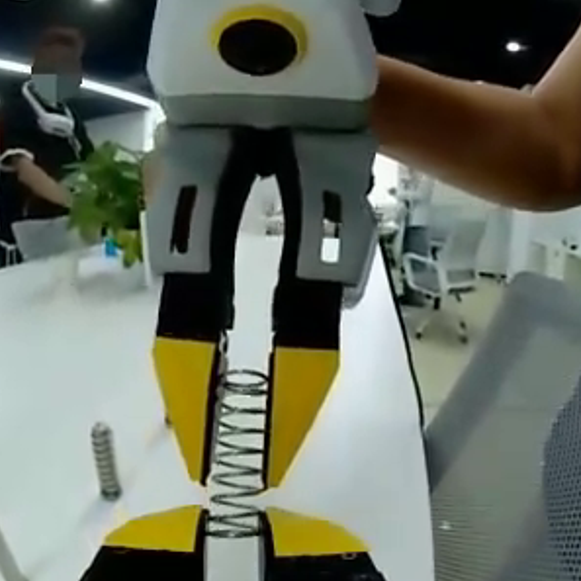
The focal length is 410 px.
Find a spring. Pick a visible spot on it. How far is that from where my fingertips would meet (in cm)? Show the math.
Where the fingertips would meet: pixel (254, 509), depth ≈ 11.6 cm
Spring: pixel (231, 458), depth ≈ 12.7 cm
Ahead = object depth - fingertip depth = 12.7 - 11.6 = 1.1 cm
Right of the fingertips ≈ -0.7 cm
Down from the fingertips ≈ -1.3 cm
Straight-line distance = √(ahead² + right² + down²) = √(1.1² + (-0.7)² + (-1.3)²) = 1.8 cm
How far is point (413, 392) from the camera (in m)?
0.415
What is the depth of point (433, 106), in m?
0.226
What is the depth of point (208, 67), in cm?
11.1
